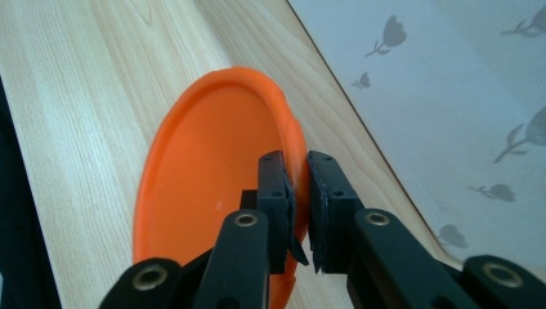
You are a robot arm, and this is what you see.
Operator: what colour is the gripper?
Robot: the gripper is black.
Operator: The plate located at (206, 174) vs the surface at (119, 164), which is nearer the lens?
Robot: The plate located at (206, 174)
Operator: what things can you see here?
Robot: a round dish-like object, gripper fingers, a wooden surface and a patterned surface with flowers
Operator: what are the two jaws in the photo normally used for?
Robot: gripping and holding things
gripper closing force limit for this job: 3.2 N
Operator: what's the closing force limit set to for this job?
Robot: the closing force limit is set to 3.2 N.
